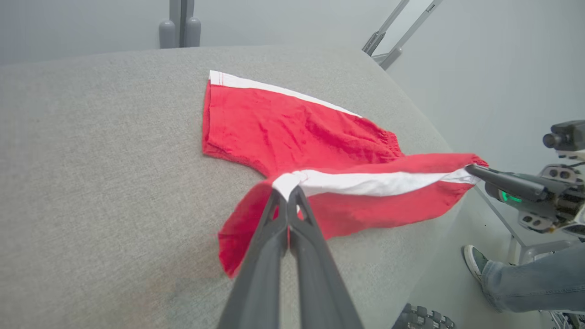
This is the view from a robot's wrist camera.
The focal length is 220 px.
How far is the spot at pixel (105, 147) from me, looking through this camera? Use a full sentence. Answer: Measured from the camera, the spot at pixel (105, 147) is 21.8 centimetres away.
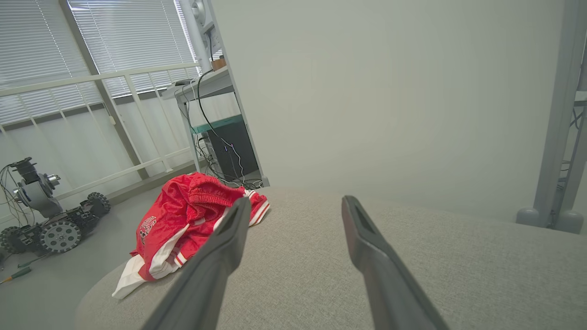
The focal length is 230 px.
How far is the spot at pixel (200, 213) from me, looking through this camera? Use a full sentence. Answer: Measured from the camera, the spot at pixel (200, 213) is 40.1 centimetres away.
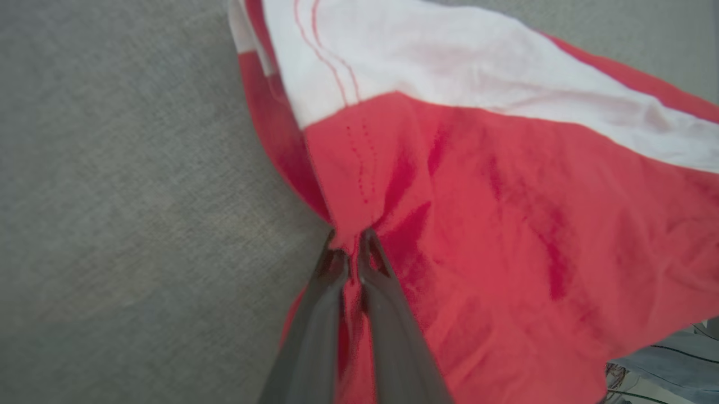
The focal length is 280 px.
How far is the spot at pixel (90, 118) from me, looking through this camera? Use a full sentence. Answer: Measured from the camera, the spot at pixel (90, 118) is 7.9 centimetres away.
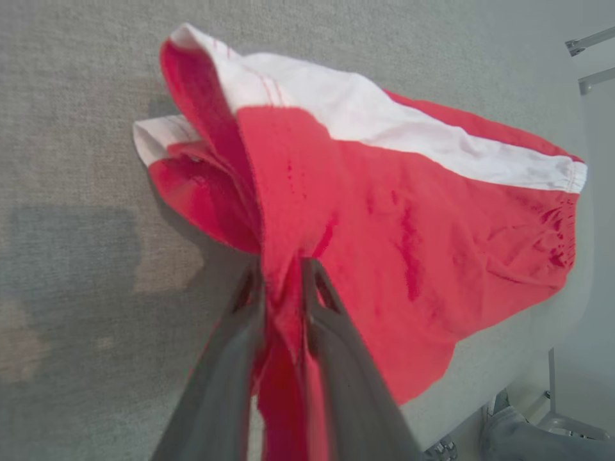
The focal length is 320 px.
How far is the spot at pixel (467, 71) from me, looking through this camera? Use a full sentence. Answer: Measured from the camera, the spot at pixel (467, 71) is 27.5 centimetres away.
